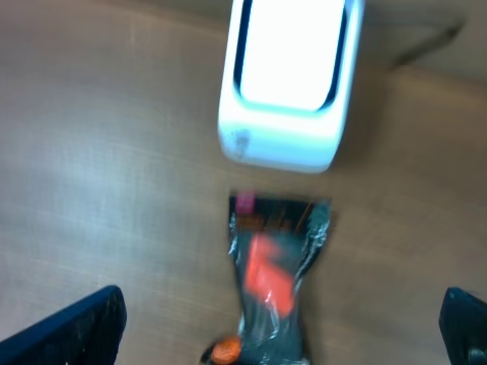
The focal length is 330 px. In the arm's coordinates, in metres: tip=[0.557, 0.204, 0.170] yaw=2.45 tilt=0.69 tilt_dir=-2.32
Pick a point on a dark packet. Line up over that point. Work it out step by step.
Dark packet: pixel (278, 226)
Going straight down, the gripper lands at: (274, 282)
Offset right in the image ~ 0.003 m
Offset up in the image ~ 0.043 m
Image right, in the arm's axes = (cos(yaw), sin(yaw)) = (cos(2.45), sin(2.45)) = (-0.770, 0.638)
Image up, in the arm's axes = (-sin(yaw), cos(yaw)) = (-0.638, -0.770)
Move = offset right * image right + offset up * image up = 0.003 * (-0.770, 0.638) + 0.043 * (-0.638, -0.770) = (-0.030, -0.031) m
Target = tip + move = (0.557, 0.204) + (-0.030, -0.031) = (0.527, 0.173) m
Length of the move = sqrt((-0.030)**2 + (-0.031)**2) = 0.043 m
Lined up already (within 0.02 m)? 0.043 >= 0.02, so no
